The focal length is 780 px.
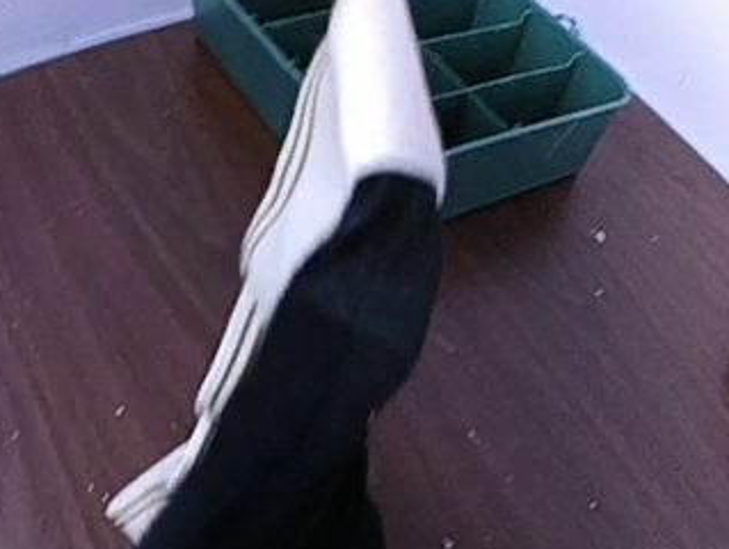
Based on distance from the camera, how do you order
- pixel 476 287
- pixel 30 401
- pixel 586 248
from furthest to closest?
pixel 586 248, pixel 476 287, pixel 30 401

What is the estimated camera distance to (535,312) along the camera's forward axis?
1.650ft

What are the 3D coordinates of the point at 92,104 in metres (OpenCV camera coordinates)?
(-0.208, -0.136, 0.567)

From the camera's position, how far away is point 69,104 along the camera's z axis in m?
0.565

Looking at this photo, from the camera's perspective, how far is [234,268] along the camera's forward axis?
0.487 m

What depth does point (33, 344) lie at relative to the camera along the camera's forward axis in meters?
0.431

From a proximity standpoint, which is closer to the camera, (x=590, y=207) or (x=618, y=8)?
(x=590, y=207)

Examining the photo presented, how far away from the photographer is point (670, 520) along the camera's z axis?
0.424m

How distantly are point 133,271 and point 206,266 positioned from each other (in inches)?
1.83

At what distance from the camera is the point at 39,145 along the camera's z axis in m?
0.533

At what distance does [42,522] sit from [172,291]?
6.47 inches

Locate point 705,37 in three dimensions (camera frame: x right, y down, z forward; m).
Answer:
(0.298, -0.215, 0.621)

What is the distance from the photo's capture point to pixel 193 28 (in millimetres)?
644

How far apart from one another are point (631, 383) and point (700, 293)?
115mm

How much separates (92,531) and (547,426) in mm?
268

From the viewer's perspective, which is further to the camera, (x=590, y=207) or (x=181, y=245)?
(x=590, y=207)

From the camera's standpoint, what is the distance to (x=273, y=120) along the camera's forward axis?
55.5 cm

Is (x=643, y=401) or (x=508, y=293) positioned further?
(x=508, y=293)

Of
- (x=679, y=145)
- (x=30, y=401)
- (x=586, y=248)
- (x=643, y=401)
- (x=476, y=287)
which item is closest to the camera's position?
(x=30, y=401)

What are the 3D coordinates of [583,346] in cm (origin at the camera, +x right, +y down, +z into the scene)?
(14.4, 4.5, 49.3)

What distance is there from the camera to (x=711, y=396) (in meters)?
0.486

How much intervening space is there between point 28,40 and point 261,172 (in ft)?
0.975

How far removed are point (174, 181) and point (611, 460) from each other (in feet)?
1.121
